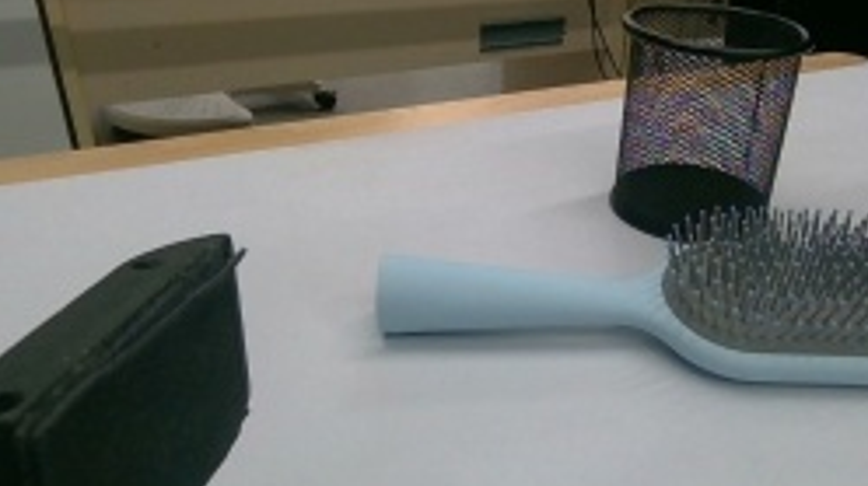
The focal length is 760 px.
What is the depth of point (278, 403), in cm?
26.2
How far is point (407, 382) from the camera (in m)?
0.27
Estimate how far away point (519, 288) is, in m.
0.29
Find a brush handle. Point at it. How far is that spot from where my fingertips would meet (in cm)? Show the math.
Where the fingertips would meet: at (580, 266), depth ≈ 11.4 cm
Brush handle: at (435, 295), depth ≈ 28.8 cm
Forward = object depth - fingertip depth = 28.8 - 11.4 = 17.4 cm
Right of the fingertips ≈ -4.0 cm
Down from the fingertips ≈ 2.2 cm
Total distance = √(forward² + right² + down²) = √(17.4² + (-4.0)² + 2.2²) = 18.0 cm
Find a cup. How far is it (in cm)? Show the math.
Pixel: (712, 50)
Edges: (624, 115), (784, 128)
Span in pixels = √((784 - 624)² + (128 - 115)²) = 161 px
Actual span ≈ 7.5 cm
Distance from the camera = focal length × actual span / span in pixels = 760 × 7.5 / 161 = 35.4 cm
